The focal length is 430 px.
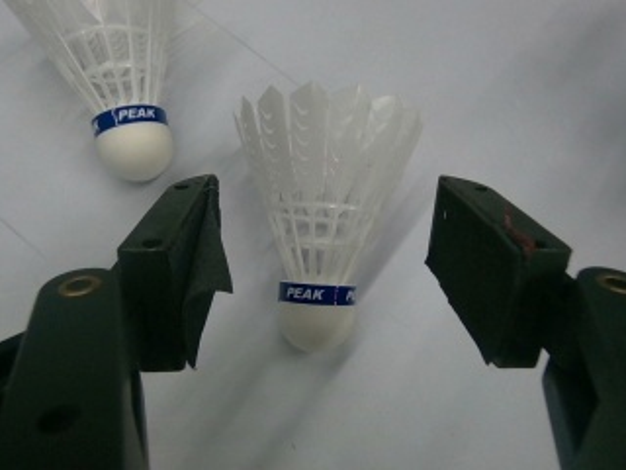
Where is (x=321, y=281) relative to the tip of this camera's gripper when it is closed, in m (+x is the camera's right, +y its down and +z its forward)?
(0.000, 0.019, 0.022)

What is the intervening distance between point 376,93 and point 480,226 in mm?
117

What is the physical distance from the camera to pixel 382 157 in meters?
0.128

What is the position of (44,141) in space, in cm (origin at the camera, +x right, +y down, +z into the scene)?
(-10.3, -3.6, 16.0)

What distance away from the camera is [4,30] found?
17.3cm

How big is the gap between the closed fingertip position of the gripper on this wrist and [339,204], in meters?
0.020

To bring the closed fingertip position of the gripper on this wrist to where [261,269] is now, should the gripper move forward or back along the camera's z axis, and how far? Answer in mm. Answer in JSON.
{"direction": "forward", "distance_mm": 49}

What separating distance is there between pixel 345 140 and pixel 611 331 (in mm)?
79

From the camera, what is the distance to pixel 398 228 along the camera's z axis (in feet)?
0.558

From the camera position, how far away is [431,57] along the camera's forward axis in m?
0.201

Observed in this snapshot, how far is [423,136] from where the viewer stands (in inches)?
7.34

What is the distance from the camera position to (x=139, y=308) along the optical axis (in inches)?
3.12

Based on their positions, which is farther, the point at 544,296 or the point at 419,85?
the point at 419,85

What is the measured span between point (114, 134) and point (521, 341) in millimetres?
132

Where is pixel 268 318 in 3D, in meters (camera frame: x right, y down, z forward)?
(-0.016, 0.030, 0.151)

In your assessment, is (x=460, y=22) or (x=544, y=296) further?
(x=460, y=22)

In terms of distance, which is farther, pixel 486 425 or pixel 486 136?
pixel 486 136

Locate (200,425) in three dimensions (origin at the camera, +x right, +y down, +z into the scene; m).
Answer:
(-0.036, 0.062, 0.136)

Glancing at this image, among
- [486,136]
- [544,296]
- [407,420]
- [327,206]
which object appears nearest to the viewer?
[544,296]

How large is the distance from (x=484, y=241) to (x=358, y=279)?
75 millimetres

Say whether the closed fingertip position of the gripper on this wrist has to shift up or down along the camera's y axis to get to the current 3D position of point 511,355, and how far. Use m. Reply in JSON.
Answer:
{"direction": "down", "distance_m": 0.029}

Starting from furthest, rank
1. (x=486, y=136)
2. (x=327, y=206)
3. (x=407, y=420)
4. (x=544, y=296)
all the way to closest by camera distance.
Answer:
(x=486, y=136) → (x=407, y=420) → (x=327, y=206) → (x=544, y=296)

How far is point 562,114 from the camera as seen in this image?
0.201 m

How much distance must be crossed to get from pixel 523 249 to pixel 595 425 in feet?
0.101

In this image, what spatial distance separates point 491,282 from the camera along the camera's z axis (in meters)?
0.087

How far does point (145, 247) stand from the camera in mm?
77

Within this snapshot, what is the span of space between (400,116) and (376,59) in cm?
8.6
